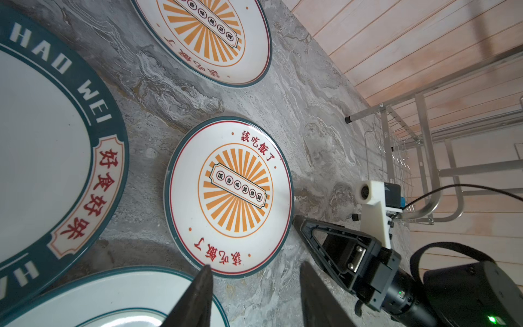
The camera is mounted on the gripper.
* **the plate @ [229, 196] left-right offset relative to the gripper:** Left 0.03 metres
* **fingertip advance needed to reach the plate @ [229, 196]:** 0.13 metres
